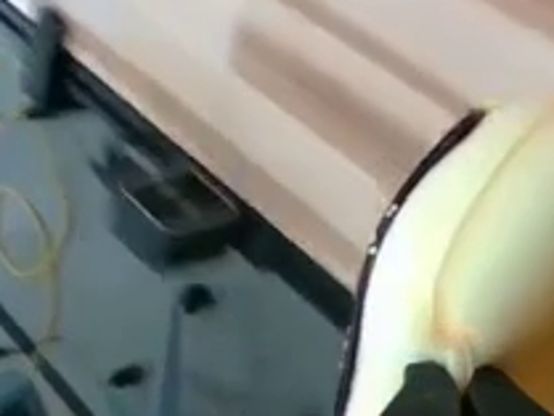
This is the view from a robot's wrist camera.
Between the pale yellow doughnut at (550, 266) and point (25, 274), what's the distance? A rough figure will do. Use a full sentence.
Going straight from the pale yellow doughnut at (550, 266) to point (25, 274) covers 241 centimeters.

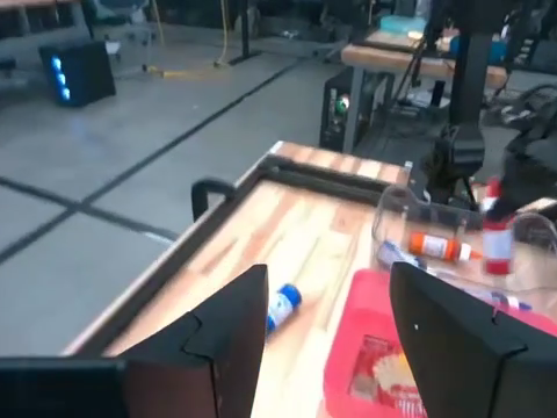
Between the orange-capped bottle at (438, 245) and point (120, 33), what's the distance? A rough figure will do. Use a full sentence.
Going straight from the orange-capped bottle at (438, 245) to point (120, 33) covers 579 centimeters.

